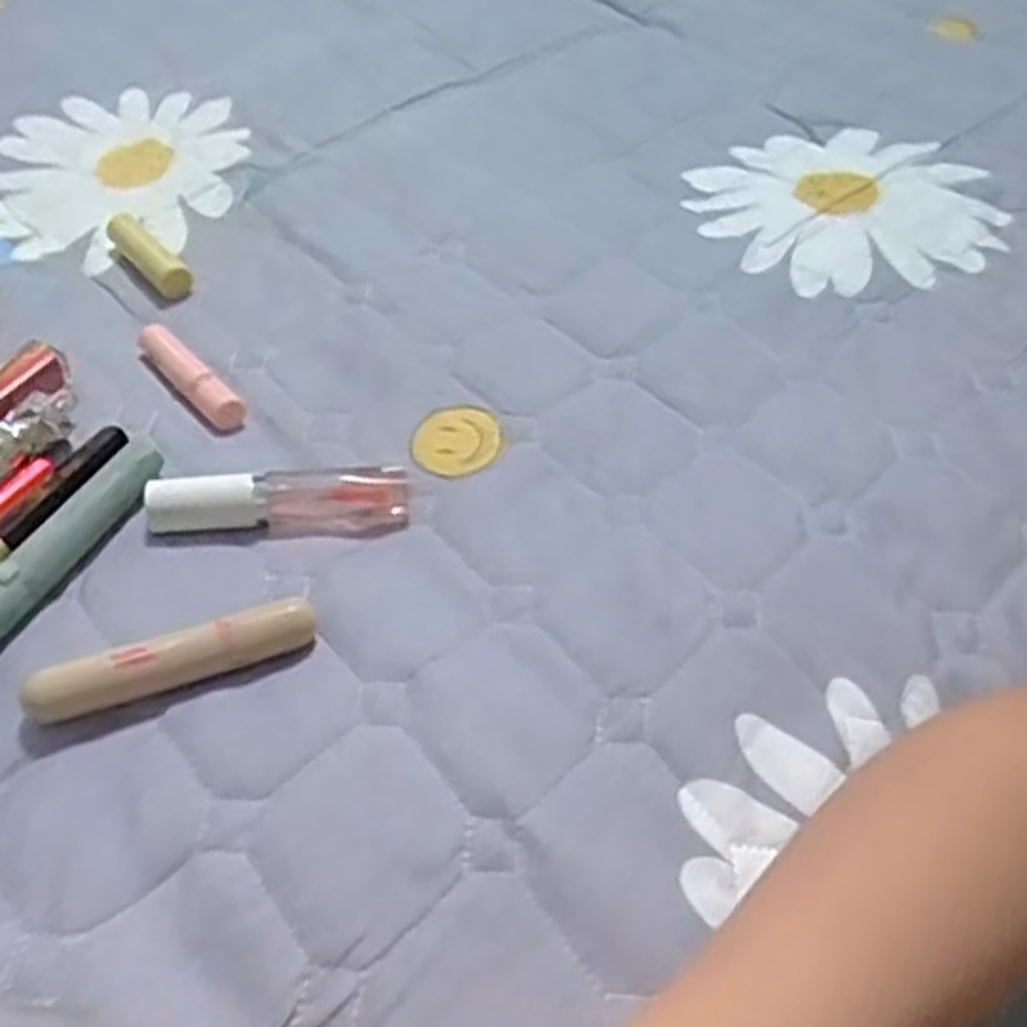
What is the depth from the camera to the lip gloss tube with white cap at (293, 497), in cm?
45.4
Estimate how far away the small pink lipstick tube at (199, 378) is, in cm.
52.3
